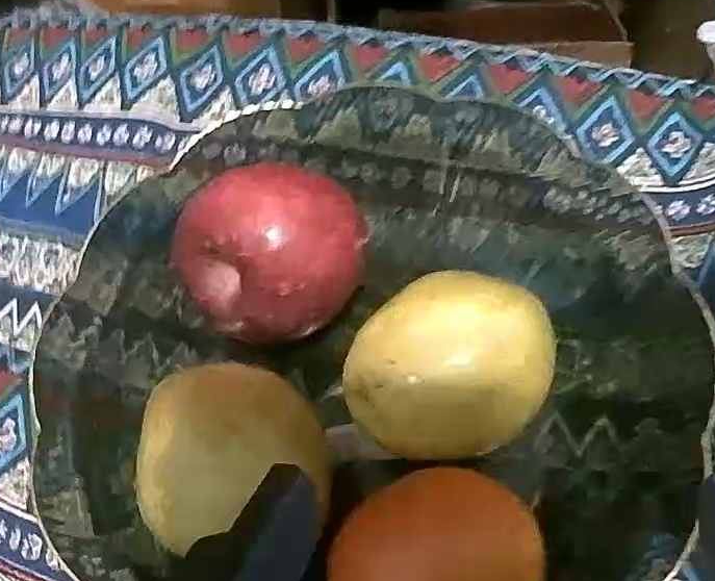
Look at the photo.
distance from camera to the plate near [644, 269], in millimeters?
217 millimeters
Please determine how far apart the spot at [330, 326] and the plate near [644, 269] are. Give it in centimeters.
13 centimeters
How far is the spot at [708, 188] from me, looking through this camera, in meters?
0.26 meters
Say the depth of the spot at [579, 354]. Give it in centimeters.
24 centimeters
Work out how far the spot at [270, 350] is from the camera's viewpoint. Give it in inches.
10 inches
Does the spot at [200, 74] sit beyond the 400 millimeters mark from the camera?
no
